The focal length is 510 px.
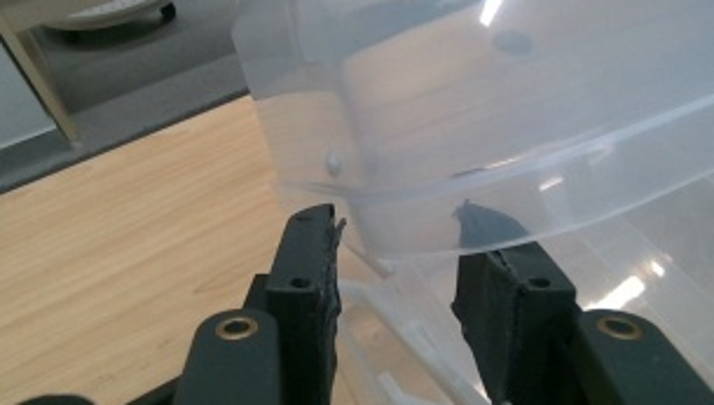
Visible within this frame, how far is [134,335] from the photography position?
1.042 ft

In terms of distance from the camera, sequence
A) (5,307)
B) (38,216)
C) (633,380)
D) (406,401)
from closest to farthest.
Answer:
1. (633,380)
2. (406,401)
3. (5,307)
4. (38,216)

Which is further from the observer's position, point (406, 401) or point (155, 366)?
point (155, 366)

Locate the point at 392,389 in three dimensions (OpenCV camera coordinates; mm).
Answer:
(20, 106, 285)

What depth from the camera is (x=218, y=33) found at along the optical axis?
1.728 meters

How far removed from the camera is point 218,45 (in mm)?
1683

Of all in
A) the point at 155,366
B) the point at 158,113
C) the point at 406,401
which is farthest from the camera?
the point at 158,113

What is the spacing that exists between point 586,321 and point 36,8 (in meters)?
1.407

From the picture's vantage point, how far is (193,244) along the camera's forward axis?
365mm

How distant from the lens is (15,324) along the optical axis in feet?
1.070

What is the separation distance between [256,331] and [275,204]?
324 millimetres

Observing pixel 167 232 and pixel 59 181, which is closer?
pixel 167 232

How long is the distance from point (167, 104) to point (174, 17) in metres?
0.514

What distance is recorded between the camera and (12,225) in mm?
385

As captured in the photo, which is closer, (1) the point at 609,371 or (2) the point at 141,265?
(1) the point at 609,371

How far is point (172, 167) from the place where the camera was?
42.3 cm

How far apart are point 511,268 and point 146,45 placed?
73.28 inches

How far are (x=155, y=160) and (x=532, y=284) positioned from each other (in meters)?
0.406

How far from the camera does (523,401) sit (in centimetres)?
8.0

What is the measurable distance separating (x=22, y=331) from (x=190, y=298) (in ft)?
0.361

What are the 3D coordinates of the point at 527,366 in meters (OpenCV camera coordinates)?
(0.026, 0.025, 0.078)

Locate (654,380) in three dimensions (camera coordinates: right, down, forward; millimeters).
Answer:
(36, 21, 61)

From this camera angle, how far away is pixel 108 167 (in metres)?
0.426
